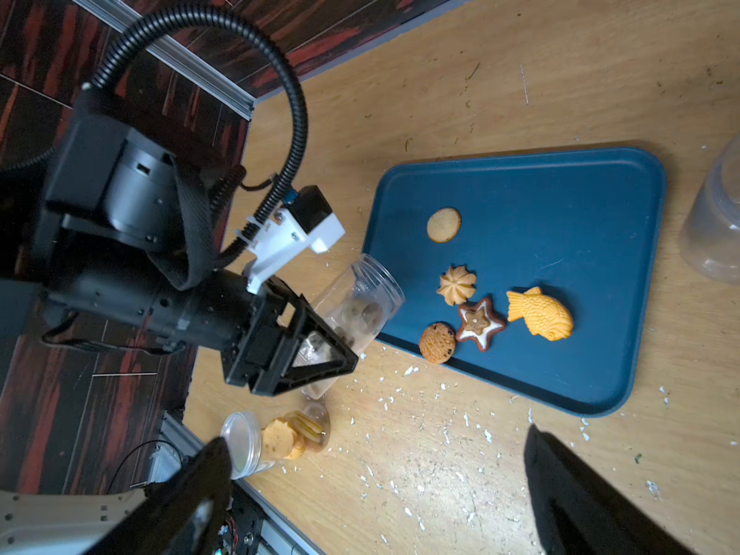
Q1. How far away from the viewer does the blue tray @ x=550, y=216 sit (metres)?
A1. About 0.302 metres.

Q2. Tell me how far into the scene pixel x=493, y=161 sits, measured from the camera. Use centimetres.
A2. About 34.3 centimetres.

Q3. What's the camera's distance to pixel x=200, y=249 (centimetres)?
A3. About 19.7 centimetres.

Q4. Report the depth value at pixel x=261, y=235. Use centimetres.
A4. About 23.7 centimetres.

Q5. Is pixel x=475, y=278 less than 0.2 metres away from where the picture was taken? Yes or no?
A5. No.

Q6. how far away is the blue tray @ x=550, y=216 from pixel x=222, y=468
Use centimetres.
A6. About 32.3 centimetres.

